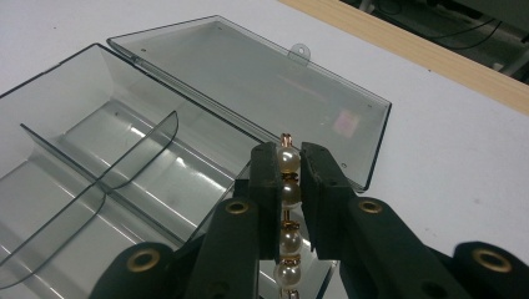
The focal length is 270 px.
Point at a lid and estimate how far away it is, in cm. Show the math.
Pixel: (253, 81)
Opposite edges: (163, 27), (378, 145)
Size in the image = sqrt((378 - 163)^2 + (145 - 27)^2) = 245 px
True size ≈ 21.8 cm
Depth = focal length * true size / size in the image = 270 * 21.8 / 245 = 24.0 cm
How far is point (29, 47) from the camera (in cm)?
21.6
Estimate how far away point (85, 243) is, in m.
0.144
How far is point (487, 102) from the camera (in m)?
0.257
